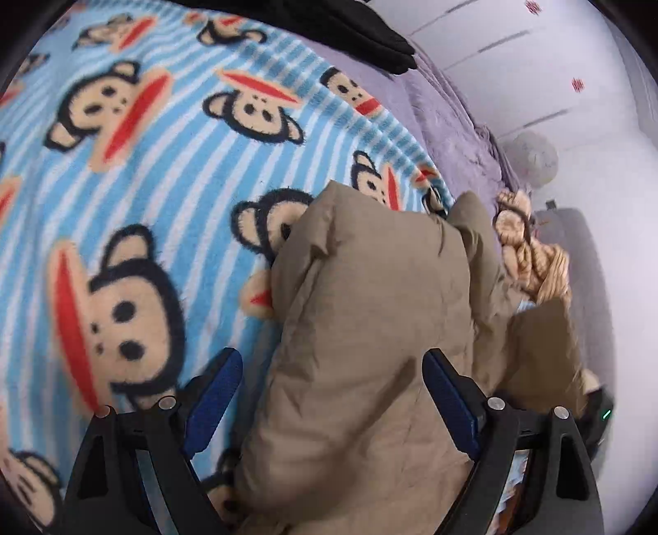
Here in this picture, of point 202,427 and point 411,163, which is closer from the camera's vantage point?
point 202,427

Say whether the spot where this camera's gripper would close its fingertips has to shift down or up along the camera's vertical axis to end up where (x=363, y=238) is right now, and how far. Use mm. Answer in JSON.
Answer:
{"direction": "up", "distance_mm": 56}

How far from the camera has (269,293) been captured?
12.7cm

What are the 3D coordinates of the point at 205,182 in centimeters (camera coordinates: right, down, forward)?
(-6.5, -5.1, 11.3)

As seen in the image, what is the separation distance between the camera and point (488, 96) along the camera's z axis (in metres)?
1.32

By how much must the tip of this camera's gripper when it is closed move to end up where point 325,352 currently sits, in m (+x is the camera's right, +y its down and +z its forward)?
(-0.002, -0.006, -0.030)

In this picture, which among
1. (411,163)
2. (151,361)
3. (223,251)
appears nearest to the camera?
(151,361)

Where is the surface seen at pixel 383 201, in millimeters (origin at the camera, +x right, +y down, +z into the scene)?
(48, -74, 224)

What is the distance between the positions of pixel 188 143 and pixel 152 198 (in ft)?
0.13

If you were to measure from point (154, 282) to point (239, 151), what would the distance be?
91mm

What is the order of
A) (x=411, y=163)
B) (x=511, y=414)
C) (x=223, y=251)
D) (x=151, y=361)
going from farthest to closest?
(x=411, y=163) → (x=223, y=251) → (x=151, y=361) → (x=511, y=414)

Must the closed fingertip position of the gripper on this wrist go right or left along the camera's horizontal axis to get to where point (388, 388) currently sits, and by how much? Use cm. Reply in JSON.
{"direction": "right", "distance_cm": 3.0}

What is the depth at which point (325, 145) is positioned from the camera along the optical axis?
18.8 cm

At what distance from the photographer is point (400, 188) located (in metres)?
0.25

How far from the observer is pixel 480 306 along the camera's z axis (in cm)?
26.4

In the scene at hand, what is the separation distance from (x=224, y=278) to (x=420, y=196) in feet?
0.78

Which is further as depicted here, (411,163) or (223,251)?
(411,163)

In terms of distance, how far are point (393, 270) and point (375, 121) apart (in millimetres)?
194

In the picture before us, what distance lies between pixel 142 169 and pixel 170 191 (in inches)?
0.82

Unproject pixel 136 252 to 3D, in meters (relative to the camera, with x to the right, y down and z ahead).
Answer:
(-0.083, -0.012, 0.085)

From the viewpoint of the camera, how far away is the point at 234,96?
0.440 ft

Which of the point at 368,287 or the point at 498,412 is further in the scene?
the point at 368,287

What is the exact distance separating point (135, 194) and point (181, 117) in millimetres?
58

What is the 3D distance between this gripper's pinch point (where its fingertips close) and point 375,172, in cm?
17.4

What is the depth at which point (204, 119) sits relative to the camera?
4.56 inches

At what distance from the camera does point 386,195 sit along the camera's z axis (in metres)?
0.23

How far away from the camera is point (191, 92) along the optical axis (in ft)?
0.36
